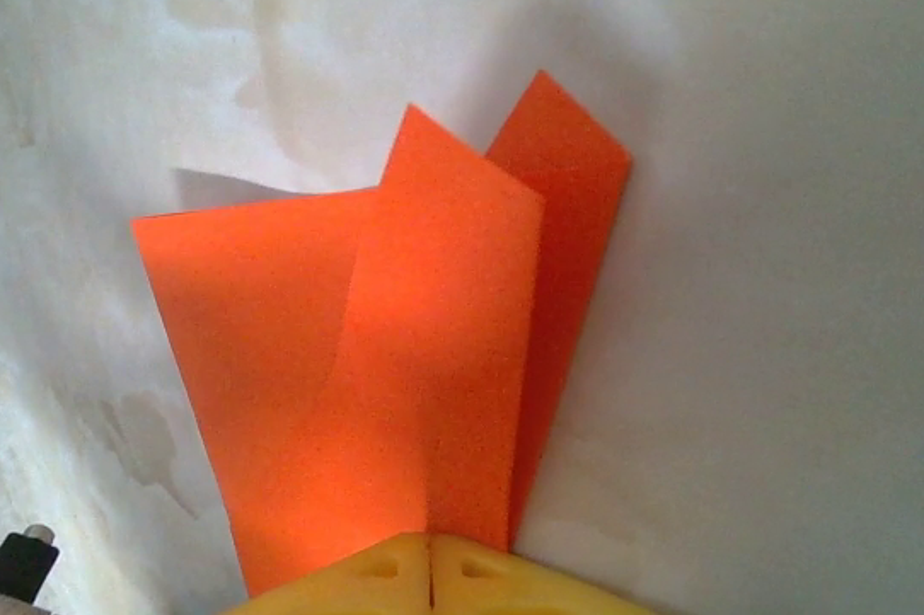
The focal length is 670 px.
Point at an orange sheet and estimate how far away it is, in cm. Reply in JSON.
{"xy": [375, 341], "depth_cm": 8.2}
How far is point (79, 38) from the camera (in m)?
0.12
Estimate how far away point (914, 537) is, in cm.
5.2
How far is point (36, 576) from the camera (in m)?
0.10
